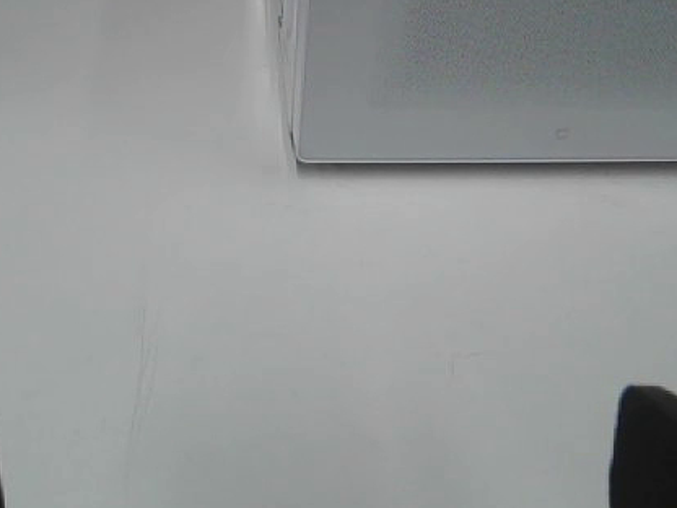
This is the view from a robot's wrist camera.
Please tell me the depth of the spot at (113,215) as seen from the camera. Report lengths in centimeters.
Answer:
49.7 cm.
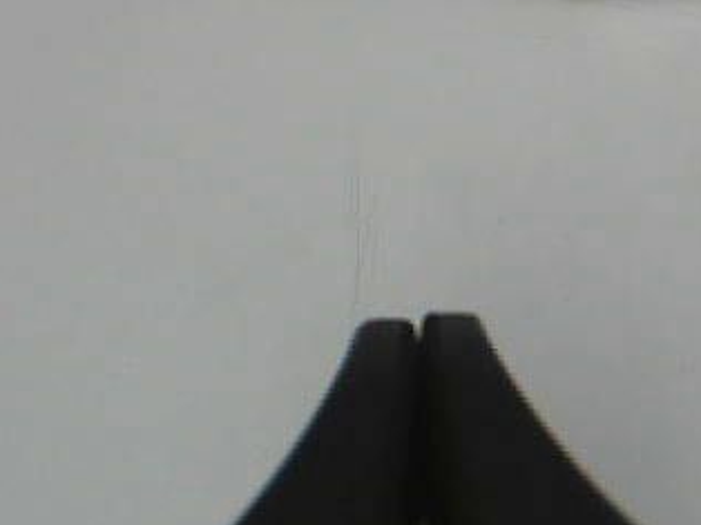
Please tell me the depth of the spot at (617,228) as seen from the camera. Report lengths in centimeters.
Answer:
43.0 cm.
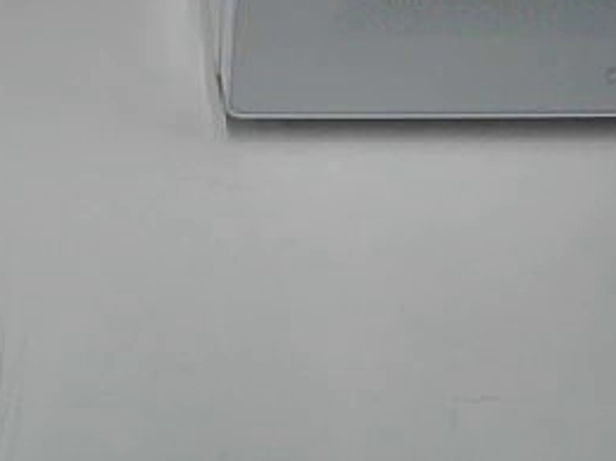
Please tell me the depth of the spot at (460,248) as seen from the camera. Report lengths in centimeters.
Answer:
49.6 cm.
